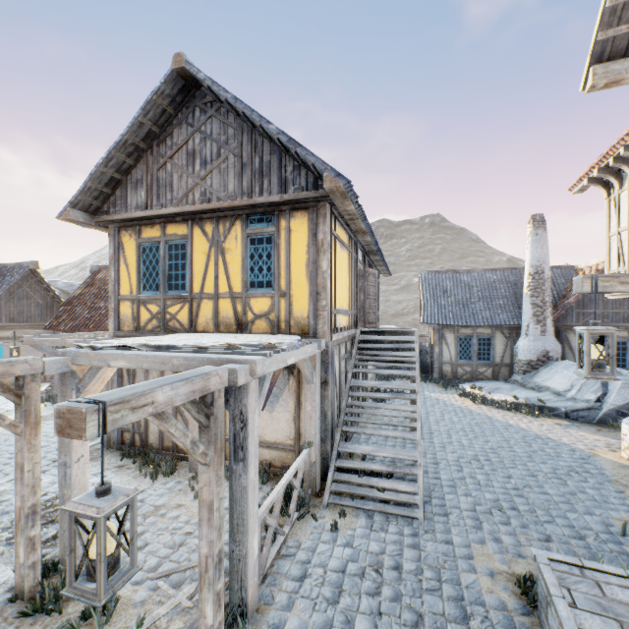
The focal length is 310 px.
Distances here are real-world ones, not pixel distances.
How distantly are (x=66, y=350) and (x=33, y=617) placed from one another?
3146mm

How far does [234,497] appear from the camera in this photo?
365 centimetres

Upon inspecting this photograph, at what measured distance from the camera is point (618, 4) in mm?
4191

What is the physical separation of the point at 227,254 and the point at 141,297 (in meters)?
2.65

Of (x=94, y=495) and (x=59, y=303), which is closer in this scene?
(x=94, y=495)

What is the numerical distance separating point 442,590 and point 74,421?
188 inches

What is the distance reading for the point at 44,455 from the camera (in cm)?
791

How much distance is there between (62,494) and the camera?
443 cm

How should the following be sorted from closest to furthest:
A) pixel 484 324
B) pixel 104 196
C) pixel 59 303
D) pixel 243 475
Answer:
1. pixel 243 475
2. pixel 104 196
3. pixel 484 324
4. pixel 59 303

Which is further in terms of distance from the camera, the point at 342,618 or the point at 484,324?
the point at 484,324

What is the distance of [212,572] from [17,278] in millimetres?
17939

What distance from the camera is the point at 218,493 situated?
3.19m

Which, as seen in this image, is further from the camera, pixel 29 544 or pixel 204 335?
pixel 204 335

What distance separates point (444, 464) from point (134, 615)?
6411 mm

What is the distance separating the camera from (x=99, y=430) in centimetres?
190

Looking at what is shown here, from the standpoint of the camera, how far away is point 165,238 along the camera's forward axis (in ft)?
25.3

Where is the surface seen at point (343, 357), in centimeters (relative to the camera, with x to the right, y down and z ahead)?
(73, 108, 791)

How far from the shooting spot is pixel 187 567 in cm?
435

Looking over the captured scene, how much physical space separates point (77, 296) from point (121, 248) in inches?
306

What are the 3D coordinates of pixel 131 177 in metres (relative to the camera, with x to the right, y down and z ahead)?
(-4.51, -3.38, 7.75)

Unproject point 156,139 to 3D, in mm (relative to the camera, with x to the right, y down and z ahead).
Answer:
(-3752, -4173, 7480)

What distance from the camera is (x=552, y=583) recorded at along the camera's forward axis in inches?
128

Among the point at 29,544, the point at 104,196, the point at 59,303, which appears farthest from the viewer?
the point at 59,303
